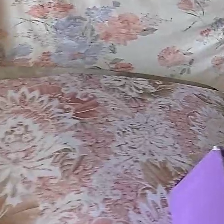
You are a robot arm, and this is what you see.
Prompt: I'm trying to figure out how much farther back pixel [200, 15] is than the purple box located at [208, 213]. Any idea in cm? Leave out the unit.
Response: 48.3

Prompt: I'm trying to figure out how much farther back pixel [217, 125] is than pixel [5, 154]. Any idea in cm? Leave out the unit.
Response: 23.5

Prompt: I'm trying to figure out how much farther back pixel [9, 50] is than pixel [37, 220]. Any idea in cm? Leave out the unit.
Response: 33.7

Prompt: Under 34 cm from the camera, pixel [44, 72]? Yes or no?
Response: no

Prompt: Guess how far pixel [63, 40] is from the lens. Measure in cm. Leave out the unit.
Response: 62.2

